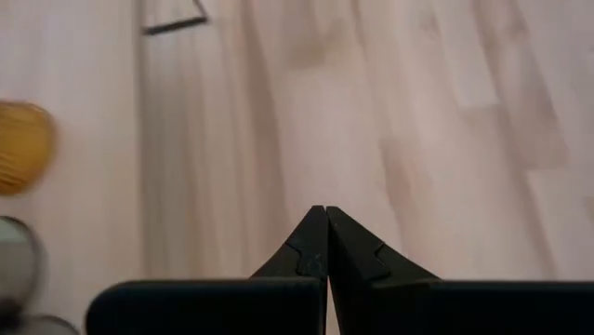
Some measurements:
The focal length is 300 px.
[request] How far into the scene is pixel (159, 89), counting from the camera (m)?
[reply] It's about 0.383 meters away.
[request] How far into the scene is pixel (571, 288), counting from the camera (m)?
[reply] It's about 0.034 meters away.
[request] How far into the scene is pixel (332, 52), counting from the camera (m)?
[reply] It's about 0.363 meters away.
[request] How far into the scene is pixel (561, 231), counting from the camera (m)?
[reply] It's about 0.293 meters away.
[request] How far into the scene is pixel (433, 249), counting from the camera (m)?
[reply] It's about 0.304 meters away.
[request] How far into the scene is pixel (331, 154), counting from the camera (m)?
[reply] It's about 0.337 meters away.
